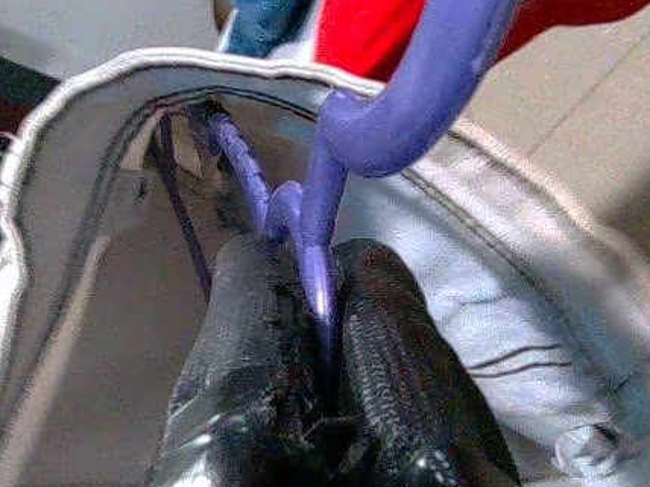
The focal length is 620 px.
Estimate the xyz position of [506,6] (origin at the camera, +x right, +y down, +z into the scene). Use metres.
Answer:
(0.016, -0.021, 0.056)

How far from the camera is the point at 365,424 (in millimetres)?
62

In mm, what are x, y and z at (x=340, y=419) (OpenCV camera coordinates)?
(2, 18, 64)

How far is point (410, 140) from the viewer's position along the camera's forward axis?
0.196 ft

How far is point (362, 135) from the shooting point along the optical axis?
0.06m

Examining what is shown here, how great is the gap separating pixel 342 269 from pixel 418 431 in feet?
0.08

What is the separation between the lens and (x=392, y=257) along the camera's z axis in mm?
80

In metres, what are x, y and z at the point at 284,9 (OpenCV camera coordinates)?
(-0.030, -0.174, 0.445)

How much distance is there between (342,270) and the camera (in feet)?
0.26

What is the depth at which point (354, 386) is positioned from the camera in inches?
2.57

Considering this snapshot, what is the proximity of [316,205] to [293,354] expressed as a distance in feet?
0.06

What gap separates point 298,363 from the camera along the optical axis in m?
0.07

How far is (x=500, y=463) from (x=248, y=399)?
25mm

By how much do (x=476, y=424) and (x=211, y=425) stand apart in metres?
0.03

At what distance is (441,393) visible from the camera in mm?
62

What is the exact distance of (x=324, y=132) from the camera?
6.7cm
